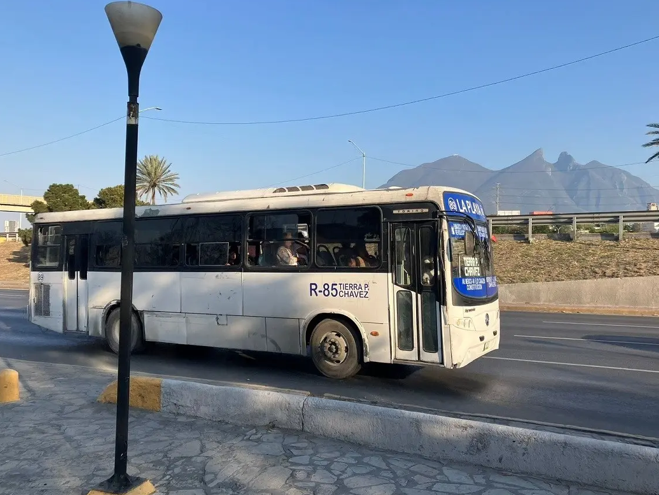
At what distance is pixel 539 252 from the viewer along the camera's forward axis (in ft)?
88.9

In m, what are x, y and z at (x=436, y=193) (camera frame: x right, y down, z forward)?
(1.61, -0.81, 8.07)

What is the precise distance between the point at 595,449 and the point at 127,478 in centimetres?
368

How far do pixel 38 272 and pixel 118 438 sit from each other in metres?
9.60

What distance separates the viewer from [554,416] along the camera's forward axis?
665 cm

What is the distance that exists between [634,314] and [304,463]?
1878 centimetres

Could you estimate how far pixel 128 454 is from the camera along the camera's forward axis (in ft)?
16.6

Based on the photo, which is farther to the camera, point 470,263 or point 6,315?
point 6,315

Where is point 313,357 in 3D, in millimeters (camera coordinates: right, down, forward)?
(-255, 1785, 8767)

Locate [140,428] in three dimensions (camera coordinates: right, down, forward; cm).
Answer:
(-202, 194, 581)

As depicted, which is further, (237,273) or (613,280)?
(613,280)

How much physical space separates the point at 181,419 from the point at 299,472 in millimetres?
2069

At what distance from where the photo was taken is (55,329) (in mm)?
12033

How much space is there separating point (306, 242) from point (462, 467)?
196 inches

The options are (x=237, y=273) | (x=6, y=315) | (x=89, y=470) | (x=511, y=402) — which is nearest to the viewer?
(x=89, y=470)

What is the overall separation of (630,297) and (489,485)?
751 inches

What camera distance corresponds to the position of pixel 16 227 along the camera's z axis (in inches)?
3033

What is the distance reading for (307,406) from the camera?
553cm

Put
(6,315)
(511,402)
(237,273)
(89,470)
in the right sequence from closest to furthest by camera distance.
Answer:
1. (89,470)
2. (511,402)
3. (237,273)
4. (6,315)

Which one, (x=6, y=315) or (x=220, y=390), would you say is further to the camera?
(x=6, y=315)

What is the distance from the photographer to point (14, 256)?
4915 cm

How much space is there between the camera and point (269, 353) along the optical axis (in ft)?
36.5

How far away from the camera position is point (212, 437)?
5519 millimetres
